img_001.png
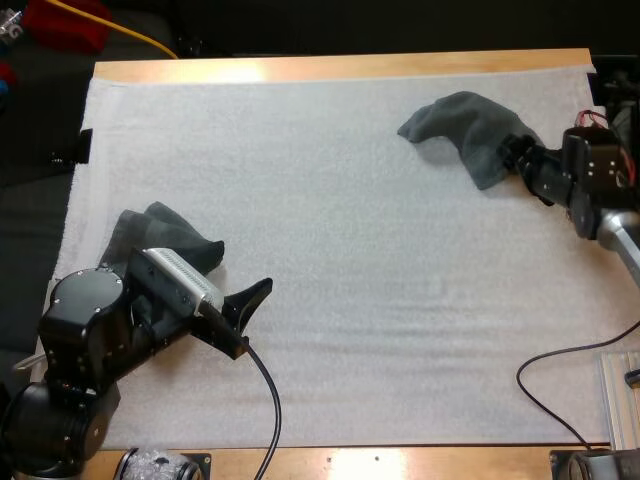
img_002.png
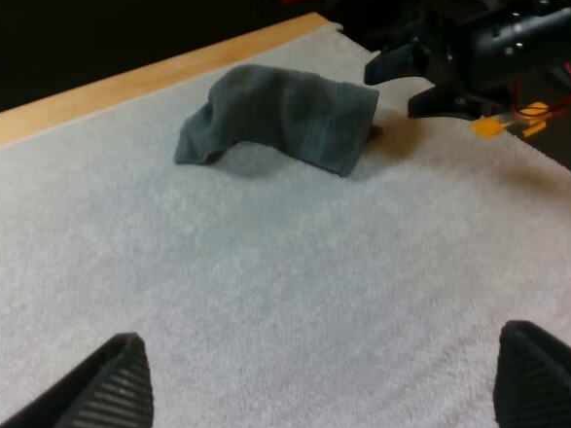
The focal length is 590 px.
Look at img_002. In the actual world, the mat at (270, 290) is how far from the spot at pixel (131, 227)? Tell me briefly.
Just about 14.6cm.

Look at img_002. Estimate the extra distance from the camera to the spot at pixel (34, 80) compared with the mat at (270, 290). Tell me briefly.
Looks like 29.4cm.

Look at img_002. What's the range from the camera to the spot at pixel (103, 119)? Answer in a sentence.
It's roughly 66.1cm from the lens.

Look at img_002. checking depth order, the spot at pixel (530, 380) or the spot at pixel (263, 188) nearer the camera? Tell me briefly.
the spot at pixel (530, 380)

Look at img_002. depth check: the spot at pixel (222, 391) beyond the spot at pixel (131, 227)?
No.

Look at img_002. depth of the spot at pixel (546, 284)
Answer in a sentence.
That's 55.7cm.

